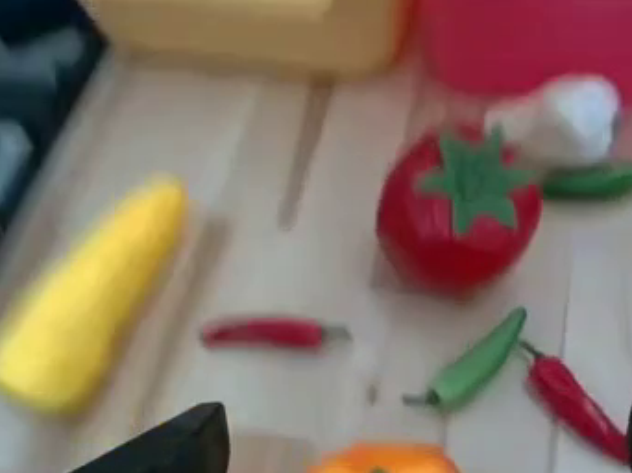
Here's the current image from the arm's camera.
**Which is nearer the left edge of the frame, the red tomato at <462, 213> or the white garlic bulb?**
the red tomato

**The white garlic bulb should sit in the middle of the final image. Adding canvas is not allowed, only trimming: which side, left or right?**
left

**If someone blew on the yellow squash from the side facing away from the middle of the photo, which way would it drift in the image, right or left?**
right

**If this image were a map with north pointing up, which of the white garlic bulb or the yellow squash would lie further north?**
the white garlic bulb

**If a laser dot intended for the green chilli fell on the yellow squash, would the dot be off to the left or right of where it should be?**
left

**Nudging the green chilli so it sits further from the image's vertical centre line means moving it which way, right or left?**
right

